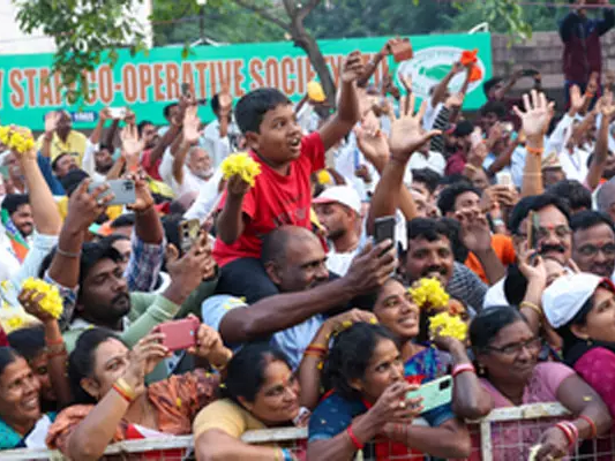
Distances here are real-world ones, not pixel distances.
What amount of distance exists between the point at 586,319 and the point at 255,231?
149 cm

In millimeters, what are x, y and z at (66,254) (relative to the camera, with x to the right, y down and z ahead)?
(-1023, 100, 4882)

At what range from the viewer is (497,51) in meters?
15.7

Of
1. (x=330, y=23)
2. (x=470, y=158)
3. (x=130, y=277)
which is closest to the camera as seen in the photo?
(x=130, y=277)

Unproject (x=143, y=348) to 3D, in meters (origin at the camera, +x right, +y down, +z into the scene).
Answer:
(-0.59, 0.43, 4.17)

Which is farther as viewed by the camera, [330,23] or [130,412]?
[330,23]

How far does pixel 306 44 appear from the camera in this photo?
40.7 ft

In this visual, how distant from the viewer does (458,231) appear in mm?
6401

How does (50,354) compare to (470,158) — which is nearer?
(50,354)

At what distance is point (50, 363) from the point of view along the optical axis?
466cm

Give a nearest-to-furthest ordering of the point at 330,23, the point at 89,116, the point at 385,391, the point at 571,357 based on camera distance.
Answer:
the point at 385,391 → the point at 571,357 → the point at 89,116 → the point at 330,23

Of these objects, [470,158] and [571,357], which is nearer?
[571,357]

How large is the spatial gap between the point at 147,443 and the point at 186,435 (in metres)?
0.21

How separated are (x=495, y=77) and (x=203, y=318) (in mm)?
9381

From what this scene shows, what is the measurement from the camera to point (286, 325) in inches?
180

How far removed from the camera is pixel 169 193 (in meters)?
9.72

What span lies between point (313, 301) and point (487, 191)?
92.9 inches

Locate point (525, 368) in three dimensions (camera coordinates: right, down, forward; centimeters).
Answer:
(88, 56, 463)

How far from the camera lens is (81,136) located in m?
11.6

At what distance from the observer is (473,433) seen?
4359mm

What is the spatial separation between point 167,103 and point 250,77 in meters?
1.18

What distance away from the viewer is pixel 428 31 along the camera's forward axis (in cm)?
2714

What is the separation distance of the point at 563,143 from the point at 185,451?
22.6 ft
